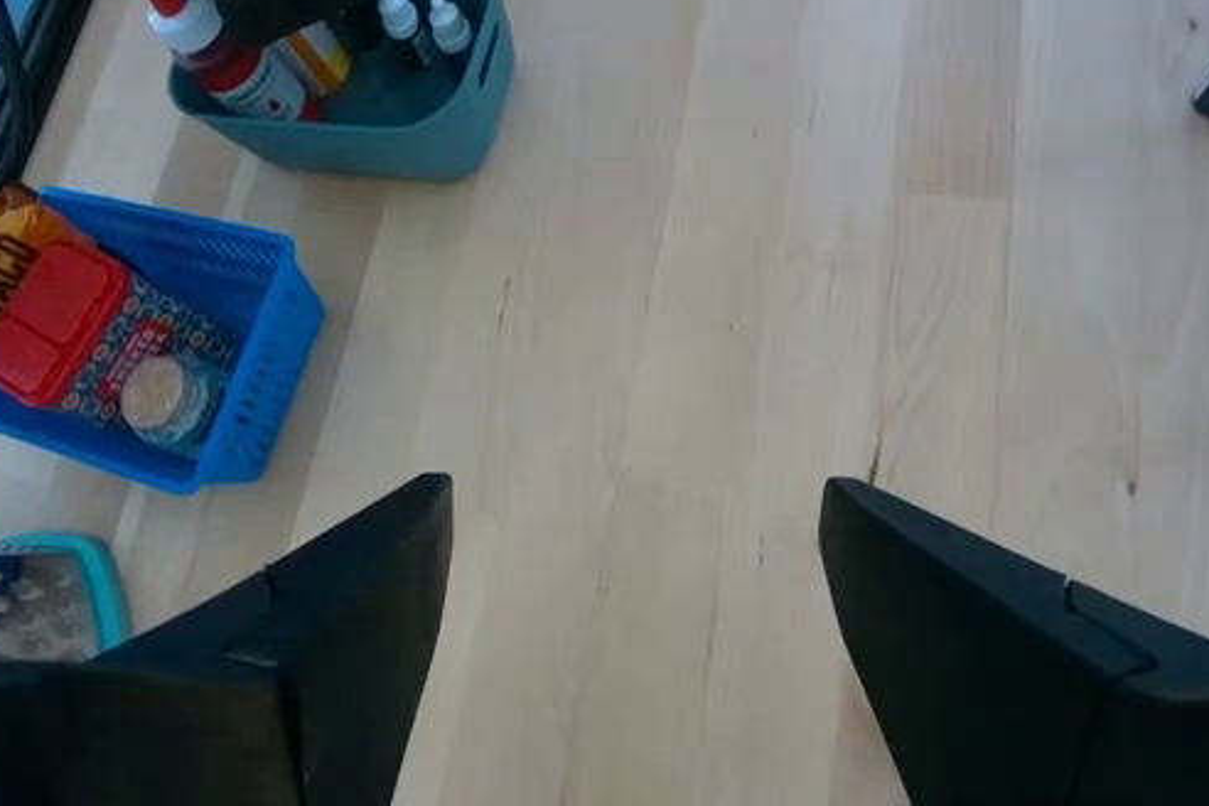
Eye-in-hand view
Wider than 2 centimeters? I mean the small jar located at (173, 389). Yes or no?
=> Yes.
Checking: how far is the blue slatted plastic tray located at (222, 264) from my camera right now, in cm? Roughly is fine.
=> Approx. 37 centimeters.
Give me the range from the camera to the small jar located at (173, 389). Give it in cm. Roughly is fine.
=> Approx. 32 centimeters.
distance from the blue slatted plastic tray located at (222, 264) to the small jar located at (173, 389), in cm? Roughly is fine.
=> Approx. 7 centimeters.
